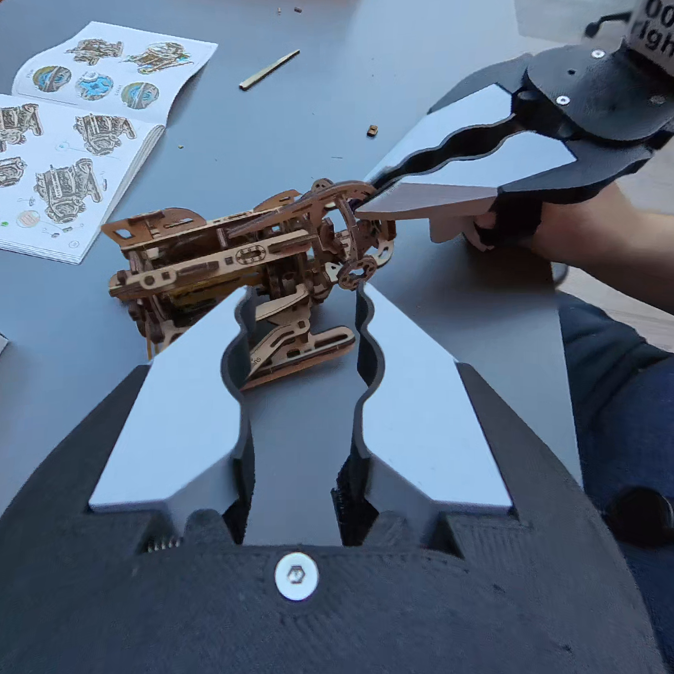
Query: When you look at this photo, can you tell me which of the two, the spot at (345,37) or the spot at (68,328), is positioned farther away from the camera that took it? Answer in a sentence.
Result: Ranking the spot at (345,37) and the spot at (68,328) by depth, the farther comes out as the spot at (345,37).
Query: When you look at this photo, can you tell me which of the two, the spot at (610,91) or the spot at (178,94), is positioned farther away from the camera that took it? Answer in a sentence.
Result: Ranking the spot at (610,91) and the spot at (178,94) by depth, the farther comes out as the spot at (178,94).
Query: When you look at this photo, can you tell me which of the two, the spot at (342,347) or the spot at (220,507), is positioned farther away from the camera that took it? Answer in a sentence.
Result: Ranking the spot at (342,347) and the spot at (220,507) by depth, the farther comes out as the spot at (342,347).
Query: Tell me how far it is between the spot at (68,328) and the spot at (178,94). [metres] Answer in a sentence.
Result: The distance separating the spot at (68,328) and the spot at (178,94) is roughly 0.252 meters.
Query: How far does the spot at (339,440) lie from the point of view of this shot? [metres] Answer in a sentence.
Result: The z-distance from the camera to the spot at (339,440) is 0.206 meters.
Query: Judging from the image, how far is the spot at (345,37) from the spot at (220,507)? [metres] Answer in a sentence.
Result: The distance of the spot at (345,37) from the spot at (220,507) is about 0.507 meters.
